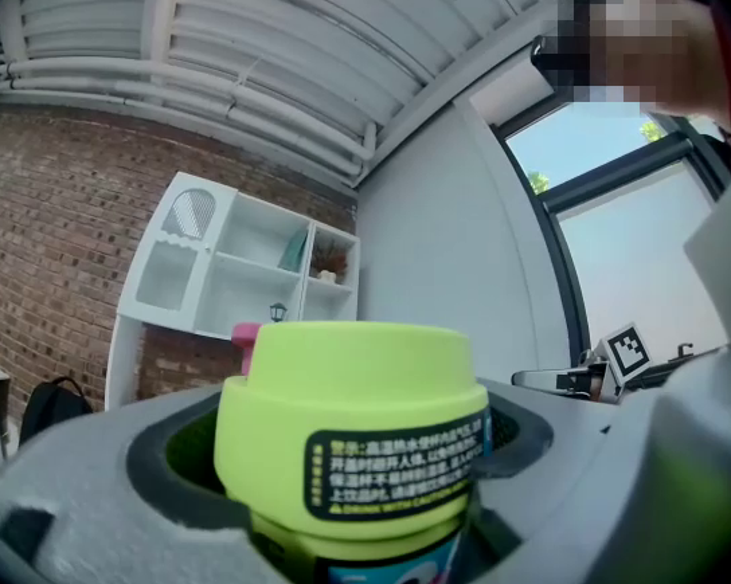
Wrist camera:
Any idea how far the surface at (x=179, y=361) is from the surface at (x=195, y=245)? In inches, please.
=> 23.0
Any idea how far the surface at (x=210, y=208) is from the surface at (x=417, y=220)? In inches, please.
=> 41.6
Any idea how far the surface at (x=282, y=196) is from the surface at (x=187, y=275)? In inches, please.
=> 36.9
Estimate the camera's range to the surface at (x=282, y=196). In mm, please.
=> 1287
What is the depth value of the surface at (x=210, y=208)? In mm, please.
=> 693
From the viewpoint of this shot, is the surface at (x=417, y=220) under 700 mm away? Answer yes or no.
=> no
